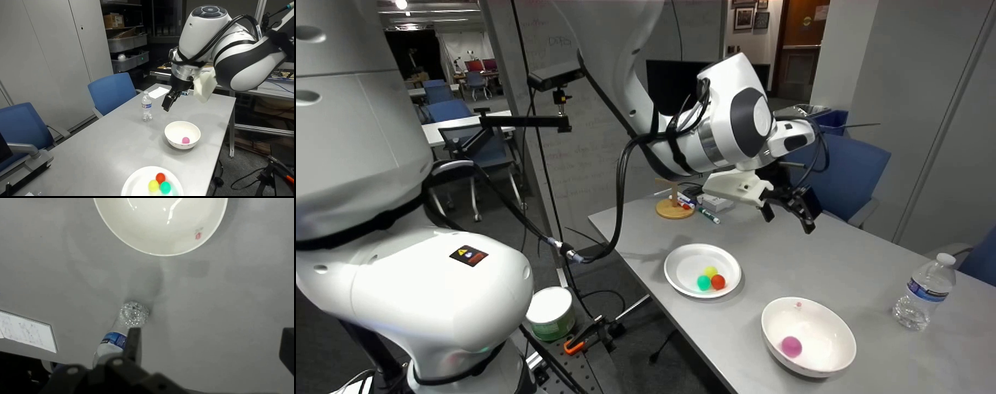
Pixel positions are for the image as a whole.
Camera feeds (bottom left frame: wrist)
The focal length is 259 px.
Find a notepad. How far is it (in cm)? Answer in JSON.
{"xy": [25, 330], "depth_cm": 77.7}
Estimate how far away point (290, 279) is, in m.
0.43
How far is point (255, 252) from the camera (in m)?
0.41
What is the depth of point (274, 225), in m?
0.38
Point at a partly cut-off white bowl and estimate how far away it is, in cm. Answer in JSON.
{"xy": [159, 221], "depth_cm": 39.3}
